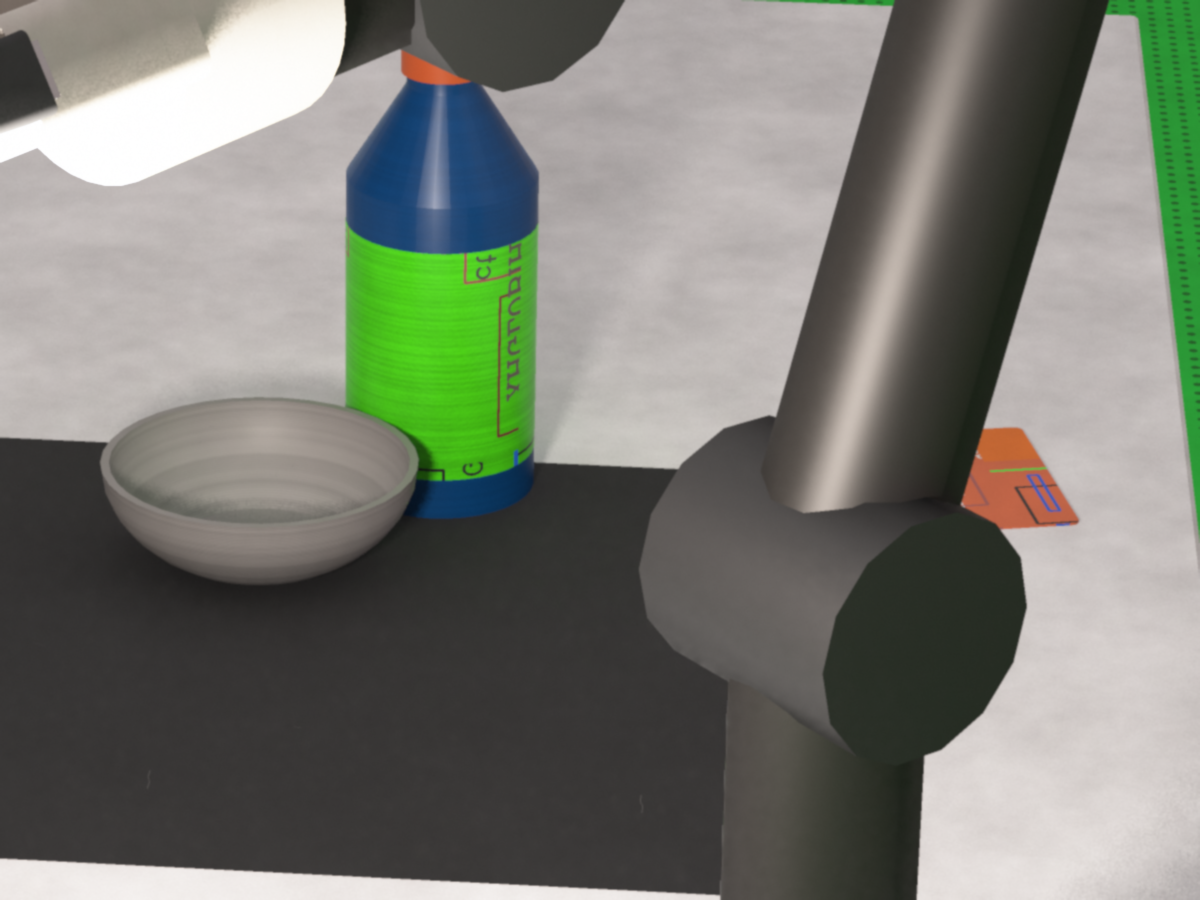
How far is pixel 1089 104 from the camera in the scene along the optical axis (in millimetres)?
2222

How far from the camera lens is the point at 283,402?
1.815 m

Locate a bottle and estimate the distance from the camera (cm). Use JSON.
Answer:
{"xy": [445, 291], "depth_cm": 177.7}

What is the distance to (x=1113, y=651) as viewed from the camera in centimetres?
172.8

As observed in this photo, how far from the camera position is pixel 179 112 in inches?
45.01

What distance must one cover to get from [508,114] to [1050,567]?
490mm

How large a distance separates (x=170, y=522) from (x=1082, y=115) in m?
0.626

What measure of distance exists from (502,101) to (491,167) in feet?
1.446

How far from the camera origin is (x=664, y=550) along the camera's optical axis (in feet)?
4.284

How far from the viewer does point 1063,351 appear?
1.967m

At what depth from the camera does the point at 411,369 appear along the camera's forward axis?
1790mm

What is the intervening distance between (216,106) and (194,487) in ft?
2.169

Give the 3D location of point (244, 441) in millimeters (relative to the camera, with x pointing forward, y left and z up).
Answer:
(1816, 127, 3)

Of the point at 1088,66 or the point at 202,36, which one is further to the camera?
the point at 1088,66

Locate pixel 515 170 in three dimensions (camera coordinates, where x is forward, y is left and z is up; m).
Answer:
(1.780, 0.030, 0.098)

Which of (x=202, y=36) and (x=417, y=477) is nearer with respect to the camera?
(x=202, y=36)

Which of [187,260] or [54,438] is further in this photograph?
[187,260]

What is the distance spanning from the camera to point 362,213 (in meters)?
1.780
